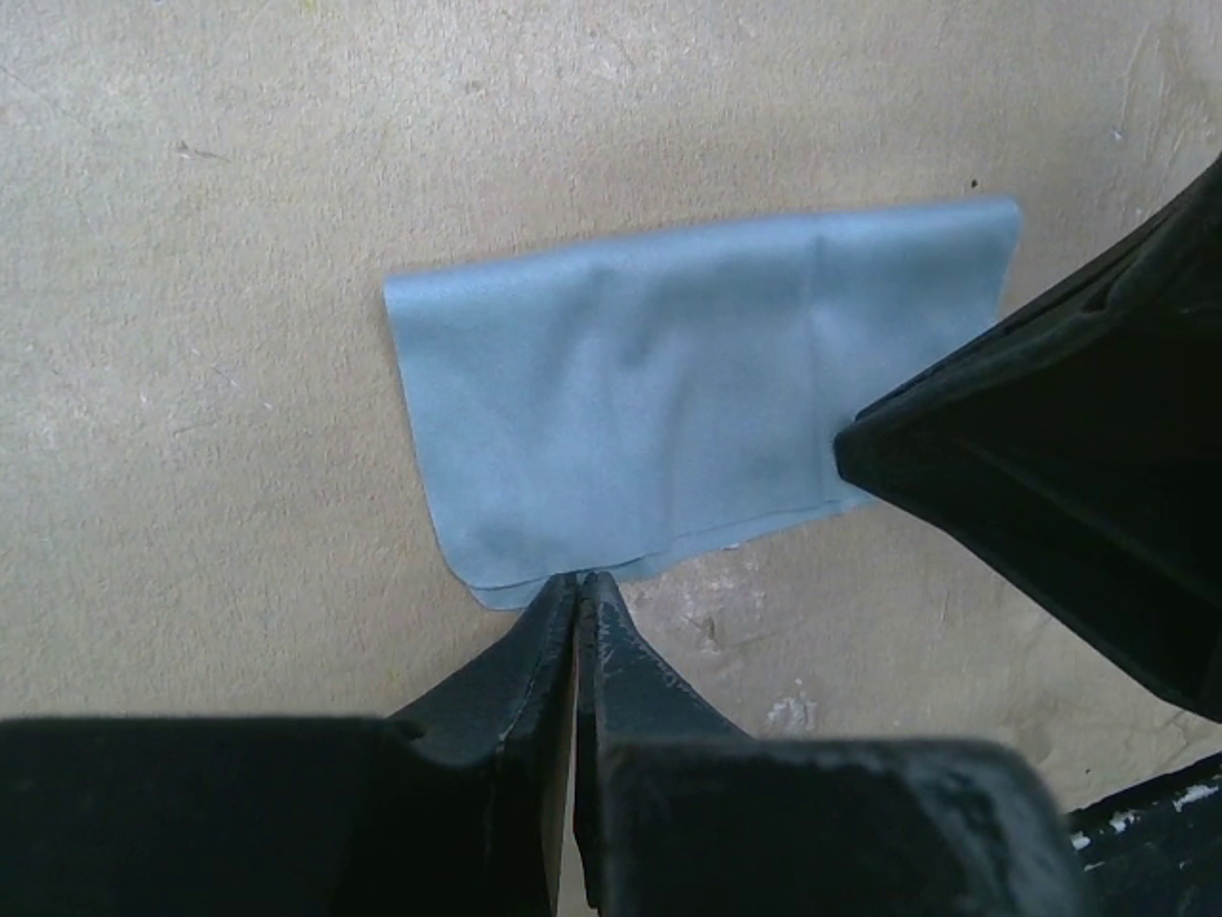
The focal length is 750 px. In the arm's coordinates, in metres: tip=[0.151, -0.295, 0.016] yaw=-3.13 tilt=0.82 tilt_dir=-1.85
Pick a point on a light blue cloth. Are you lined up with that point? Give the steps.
Light blue cloth: pixel (631, 402)
Going straight down, the gripper lands at: (573, 584)
Gap right in the image ≈ 0.011 m
Gap up in the image ≈ 0.038 m
Image right, in the arm's axes = (cos(yaw), sin(yaw)) = (cos(-3.13), sin(-3.13)) = (-1.000, -0.012)
Image up, in the arm's axes = (-sin(yaw), cos(yaw)) = (0.012, -1.000)
Move = gap right × image right + gap up × image up = 0.011 × (-1.000, -0.012) + 0.038 × (0.012, -1.000) = (-0.011, -0.038) m
Goal = tip + move = (0.151, -0.295) + (-0.011, -0.038) = (0.140, -0.333) m
Distance to move = √((-0.011)² + (-0.038)²) = 0.040 m
Lined up (within 0.02 m)? 0.040 ≥ 0.02, so no
